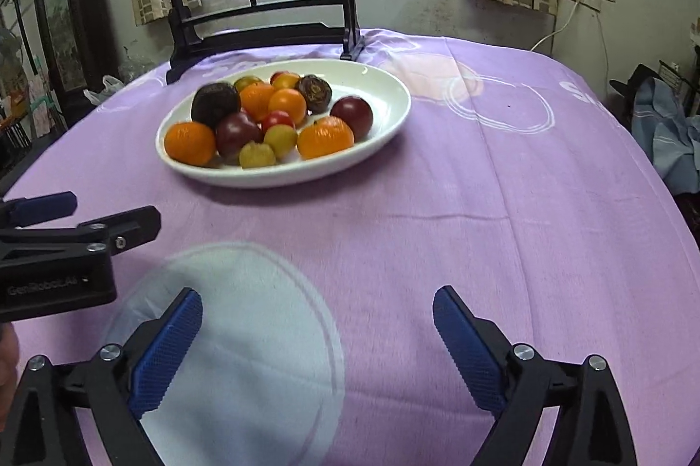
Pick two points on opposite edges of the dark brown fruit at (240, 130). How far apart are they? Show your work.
Real size ≈ 3.7 cm
Edge pixels: (217, 146), (255, 122)
Size in pixels = √((255 - 217)² + (146 - 122)²) = 45 px
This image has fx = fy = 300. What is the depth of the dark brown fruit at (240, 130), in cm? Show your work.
Distance = focal length · real size / size in pixels = 300 · 3.7 / 45 = 24.7 cm
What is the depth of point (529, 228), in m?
0.177
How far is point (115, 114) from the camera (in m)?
0.397
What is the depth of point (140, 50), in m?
1.206
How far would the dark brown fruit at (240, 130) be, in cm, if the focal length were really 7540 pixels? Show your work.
Distance = focal length · real size / size in pixels = 7540 · 3.7 / 45 = 620.0 cm
